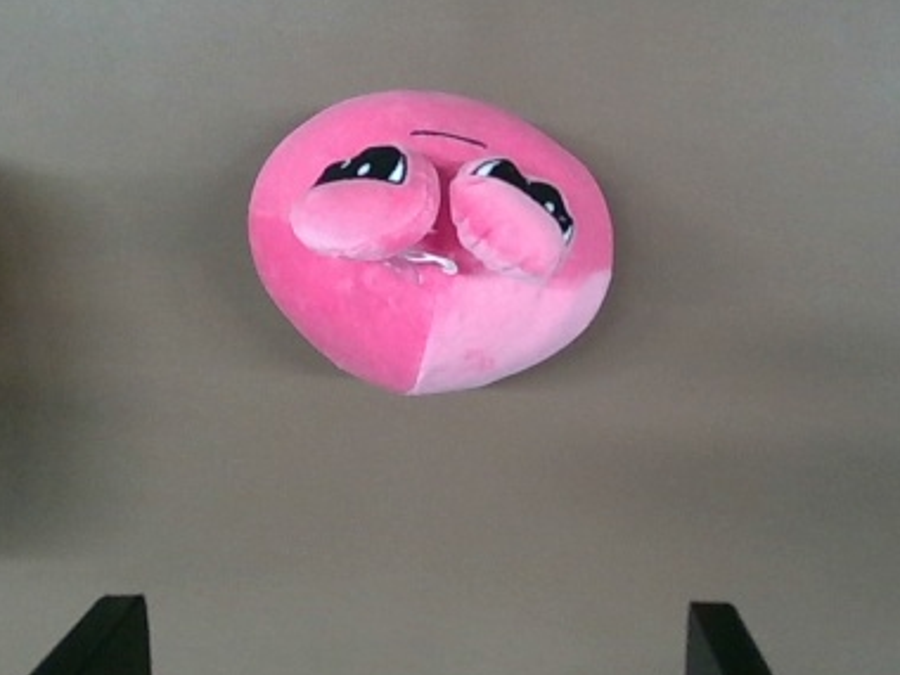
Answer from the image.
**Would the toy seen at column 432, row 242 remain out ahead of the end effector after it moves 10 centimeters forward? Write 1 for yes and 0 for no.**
1

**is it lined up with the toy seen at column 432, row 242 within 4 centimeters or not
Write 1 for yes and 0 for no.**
0

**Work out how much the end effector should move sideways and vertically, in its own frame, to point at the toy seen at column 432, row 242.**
left 1.2 centimeters, then up 5.4 centimeters

